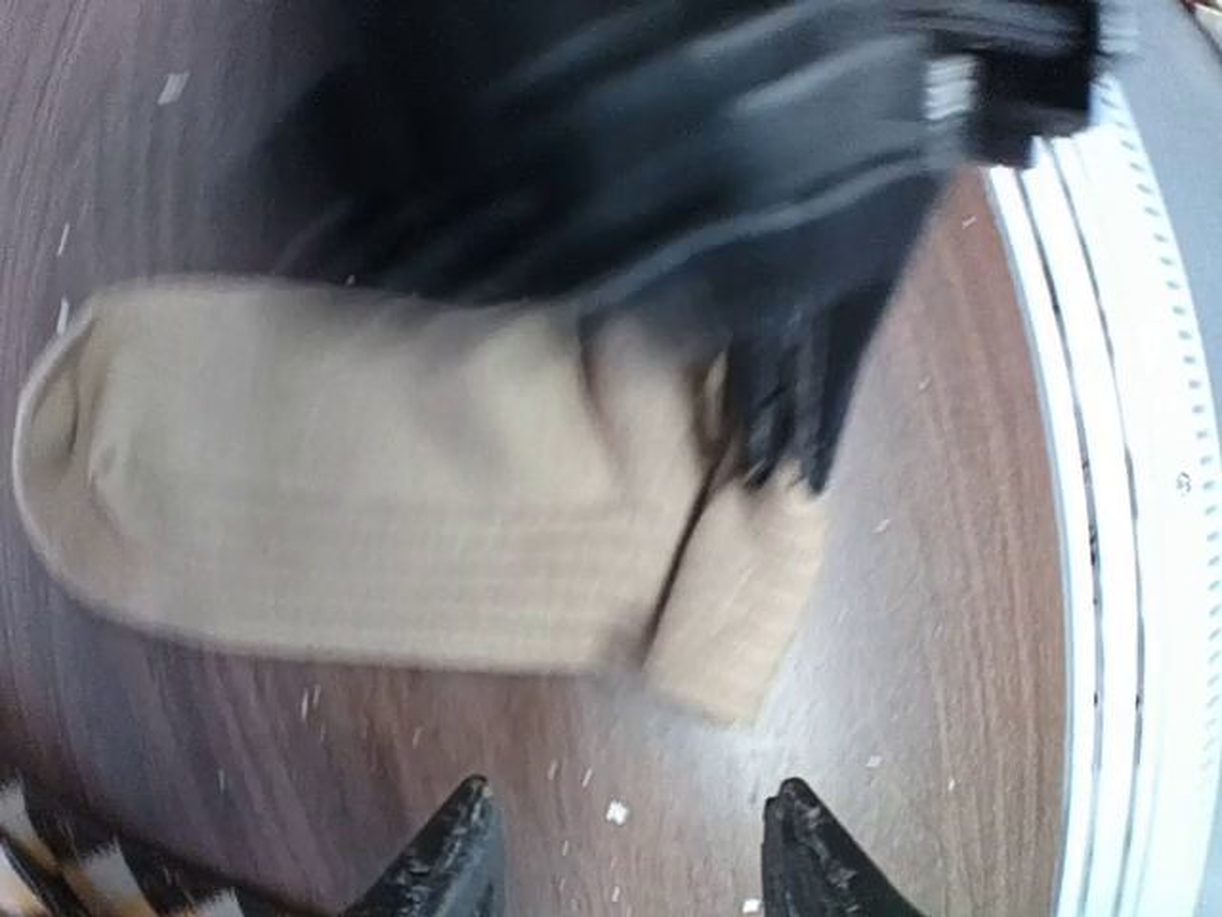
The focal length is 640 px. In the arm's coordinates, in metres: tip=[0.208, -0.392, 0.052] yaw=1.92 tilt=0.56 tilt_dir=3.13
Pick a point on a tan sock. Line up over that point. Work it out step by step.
Tan sock: pixel (264, 467)
Going straight down, the gripper lands at: (591, 730)
Offset right in the picture ≈ -0.073 m
Offset up in the picture ≈ 0.059 m
Picture right, in the arm's axes = (cos(yaw), sin(yaw)) = (cos(1.92), sin(1.92)) = (-0.342, 0.940)
Picture up, in the arm's axes = (-sin(yaw), cos(yaw)) = (-0.940, -0.342)
Move = offset right × picture right + offset up × picture up = -0.073 × (-0.342, 0.940) + 0.059 × (-0.940, -0.342) = (-0.030, -0.089) m
Goal = tip + move = (0.208, -0.392) + (-0.030, -0.089) = (0.178, -0.481) m
Length of the move = √((-0.030)² + (-0.089)²) = 0.094 m
Lined up to begin with (within 0.02 m)? 0.094 ≥ 0.02, so no
